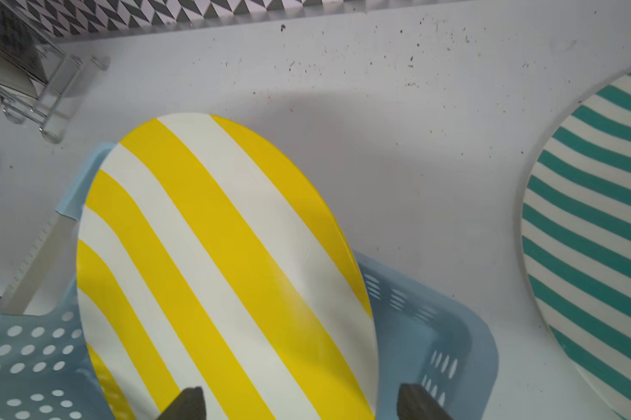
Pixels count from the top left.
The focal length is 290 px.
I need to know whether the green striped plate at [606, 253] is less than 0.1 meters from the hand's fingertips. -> no
